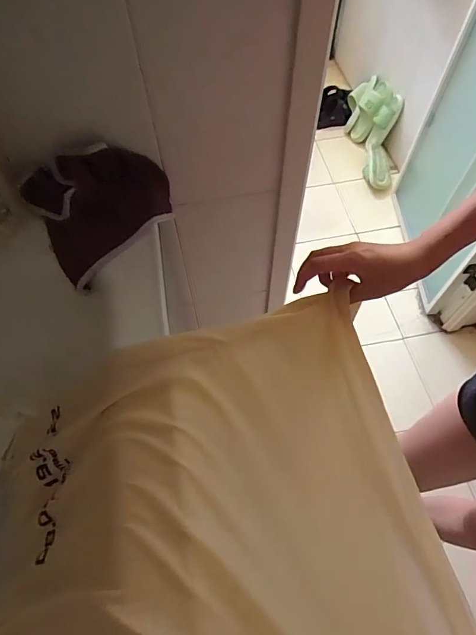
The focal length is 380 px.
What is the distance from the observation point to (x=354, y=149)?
1771mm

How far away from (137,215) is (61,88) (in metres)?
0.168

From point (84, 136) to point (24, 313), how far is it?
0.833ft

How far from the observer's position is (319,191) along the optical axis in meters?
1.679

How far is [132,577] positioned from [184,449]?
108mm

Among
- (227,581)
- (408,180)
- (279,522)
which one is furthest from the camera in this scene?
(408,180)

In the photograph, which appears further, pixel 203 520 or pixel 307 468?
pixel 307 468

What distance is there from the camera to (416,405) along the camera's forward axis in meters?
1.327

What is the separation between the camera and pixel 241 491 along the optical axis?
1.160 ft

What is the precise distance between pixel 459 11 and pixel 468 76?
25.4 cm

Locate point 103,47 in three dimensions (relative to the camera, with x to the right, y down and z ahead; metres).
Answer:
(-0.151, -0.302, 0.434)

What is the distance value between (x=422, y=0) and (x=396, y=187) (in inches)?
23.35

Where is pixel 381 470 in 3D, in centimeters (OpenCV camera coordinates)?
(14.2, 15.2, 37.2)

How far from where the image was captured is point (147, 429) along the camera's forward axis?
0.367 meters

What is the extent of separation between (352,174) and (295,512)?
5.283 ft

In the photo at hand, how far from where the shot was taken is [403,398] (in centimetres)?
134.0

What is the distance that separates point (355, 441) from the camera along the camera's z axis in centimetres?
38.5

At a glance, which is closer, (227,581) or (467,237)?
(227,581)

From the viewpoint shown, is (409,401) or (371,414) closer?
(371,414)

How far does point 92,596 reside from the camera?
0.313 meters

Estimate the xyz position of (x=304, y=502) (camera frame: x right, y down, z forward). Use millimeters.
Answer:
(63, 175, 355)

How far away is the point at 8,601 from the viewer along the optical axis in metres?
0.354

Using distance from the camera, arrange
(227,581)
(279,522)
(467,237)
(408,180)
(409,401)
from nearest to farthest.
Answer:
1. (227,581)
2. (279,522)
3. (467,237)
4. (409,401)
5. (408,180)
